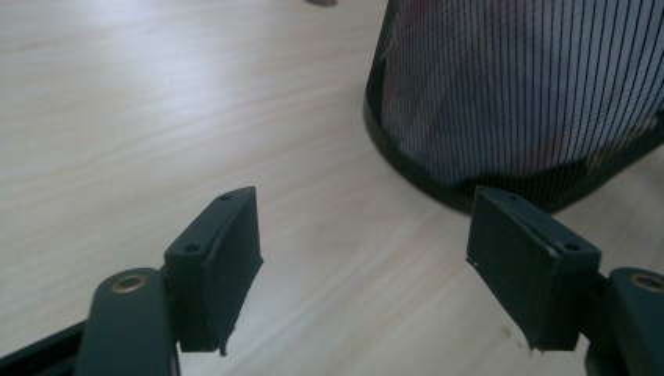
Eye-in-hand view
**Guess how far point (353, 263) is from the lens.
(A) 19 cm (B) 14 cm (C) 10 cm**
(A) 19 cm

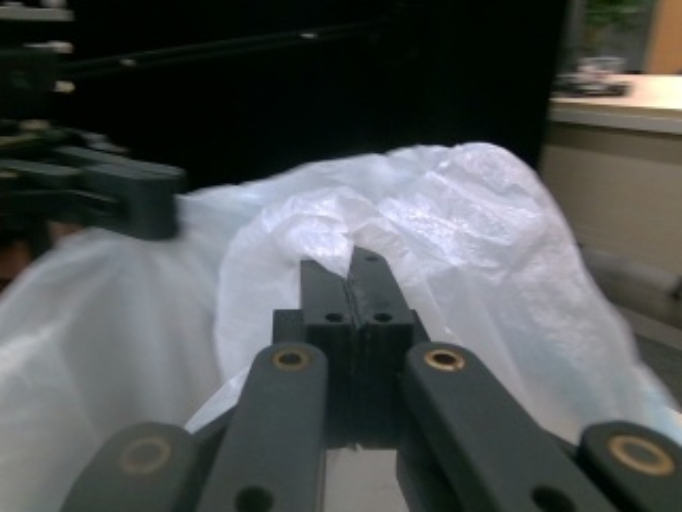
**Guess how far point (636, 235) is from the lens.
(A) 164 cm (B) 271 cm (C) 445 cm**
(A) 164 cm

